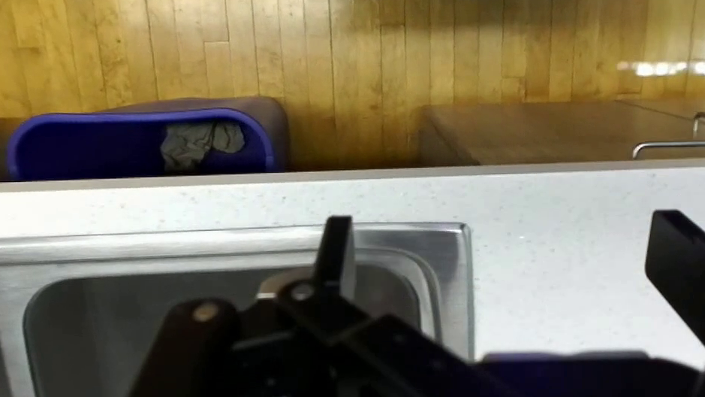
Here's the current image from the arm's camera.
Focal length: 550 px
The depth of point (373,29) exceeds that of point (451,280) by 75.4 cm.
Going straight from point (548,74) to the white counter at pixel (558,239) covers 89.7 cm.
The distance from the camera to the white counter at pixel (558,239) is 49.0 cm.
Between point (23,43) and point (61,198), the distance is 102.0 cm.
Of the two, point (23,43) and point (236,265), the farther is point (23,43).
From the lens, point (19,50) is about 131.0 cm away.
As the crow flies, point (19,50) to point (451,280) is 124.6 cm.
The image puts point (548,74) at a depth of 127.2 cm.
